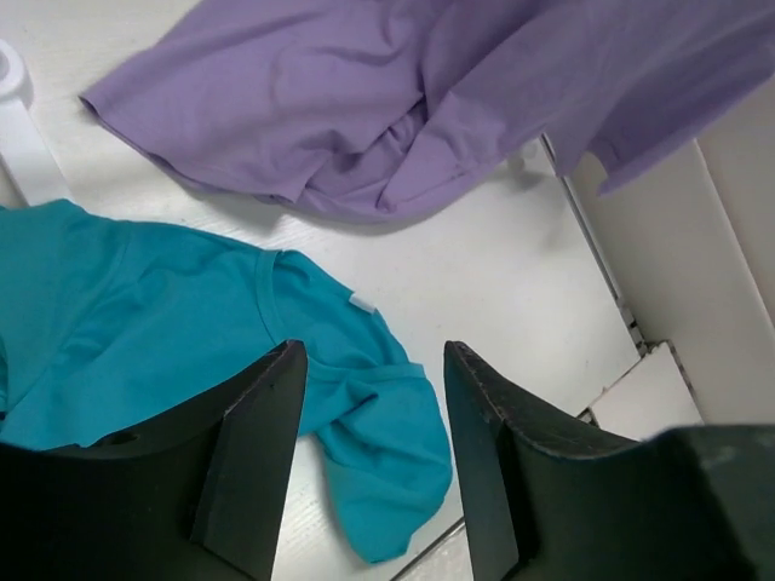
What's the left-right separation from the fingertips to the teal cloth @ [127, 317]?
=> 18.7 centimetres to the left, approximately.
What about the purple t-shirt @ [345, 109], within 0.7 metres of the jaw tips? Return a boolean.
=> True
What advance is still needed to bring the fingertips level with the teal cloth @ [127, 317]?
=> 12.5 centimetres from the fingertips.
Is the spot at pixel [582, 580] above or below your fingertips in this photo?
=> The spot at pixel [582, 580] appears below the fingertips in the photo.
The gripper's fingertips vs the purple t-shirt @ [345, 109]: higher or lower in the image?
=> In the image, the gripper's fingertips appear lower than the purple t-shirt @ [345, 109].
